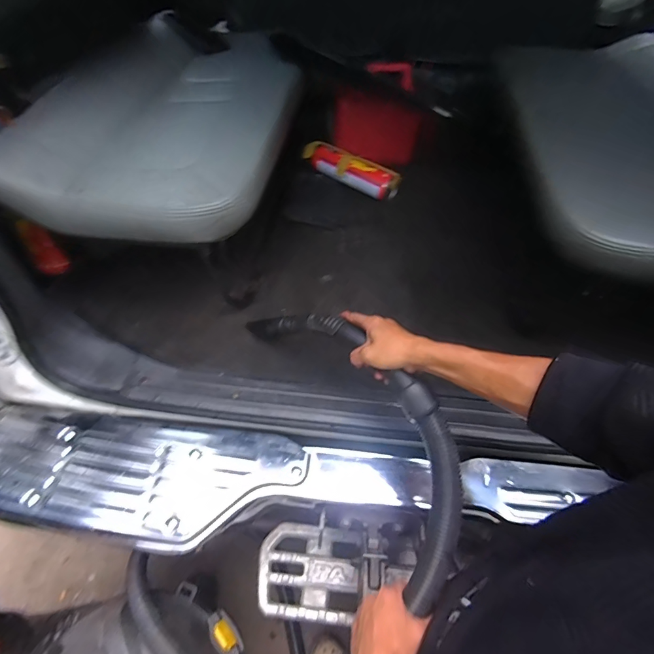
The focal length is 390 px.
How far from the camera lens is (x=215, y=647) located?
0.728 m

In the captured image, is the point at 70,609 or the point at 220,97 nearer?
the point at 220,97

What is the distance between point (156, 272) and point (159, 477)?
441mm

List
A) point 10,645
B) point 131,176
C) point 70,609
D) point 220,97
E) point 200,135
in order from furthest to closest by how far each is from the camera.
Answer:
point 70,609, point 10,645, point 220,97, point 200,135, point 131,176

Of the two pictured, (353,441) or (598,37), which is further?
(598,37)

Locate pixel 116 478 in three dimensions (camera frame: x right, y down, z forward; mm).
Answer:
(-347, 250, 635)

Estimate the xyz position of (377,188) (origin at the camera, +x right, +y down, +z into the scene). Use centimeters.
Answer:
(13.4, -37.2, 103.5)

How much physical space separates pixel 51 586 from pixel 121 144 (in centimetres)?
132.8

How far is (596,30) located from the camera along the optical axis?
111.3 centimetres

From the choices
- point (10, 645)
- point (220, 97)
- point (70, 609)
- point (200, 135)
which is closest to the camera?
point (200, 135)

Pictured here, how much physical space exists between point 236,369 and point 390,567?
1.546 feet

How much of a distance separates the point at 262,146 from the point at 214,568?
1154 millimetres

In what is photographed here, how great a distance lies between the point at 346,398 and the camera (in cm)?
66.6

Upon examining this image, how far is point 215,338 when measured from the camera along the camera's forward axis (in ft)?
2.413

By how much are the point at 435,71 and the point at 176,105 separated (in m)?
0.870

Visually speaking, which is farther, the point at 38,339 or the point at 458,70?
the point at 458,70

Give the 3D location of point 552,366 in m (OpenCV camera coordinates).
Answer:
(0.235, 0.041, 0.402)

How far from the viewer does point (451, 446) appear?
0.496 meters

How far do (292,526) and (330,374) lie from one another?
330mm

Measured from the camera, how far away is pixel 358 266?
0.888 m

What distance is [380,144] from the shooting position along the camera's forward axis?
3.741 feet

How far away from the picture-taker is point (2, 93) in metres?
0.656

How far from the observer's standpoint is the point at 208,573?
112.9cm
